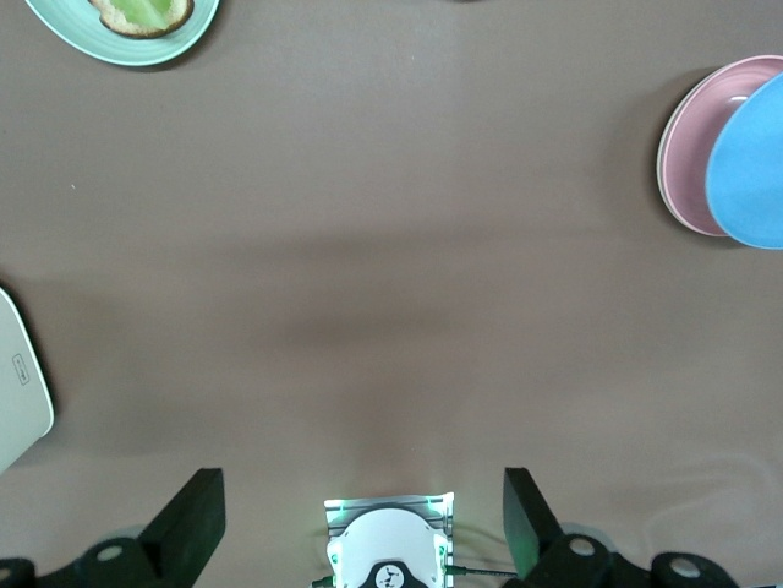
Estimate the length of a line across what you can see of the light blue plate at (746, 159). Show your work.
True size ≈ 15.7 cm
Edge pixels: (744, 102), (744, 243)
Size in pixels = 243 - 102 = 141 px
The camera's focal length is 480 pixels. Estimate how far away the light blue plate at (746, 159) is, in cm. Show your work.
Depth = focal length * true size / size in pixels = 480 * 15.7 / 141 = 53.4 cm
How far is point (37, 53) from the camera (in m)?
0.484
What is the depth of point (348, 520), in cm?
73.1
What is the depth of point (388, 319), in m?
0.615
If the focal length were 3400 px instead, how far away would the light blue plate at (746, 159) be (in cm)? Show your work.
Depth = focal length * true size / size in pixels = 3400 * 15.7 / 141 = 378.6 cm
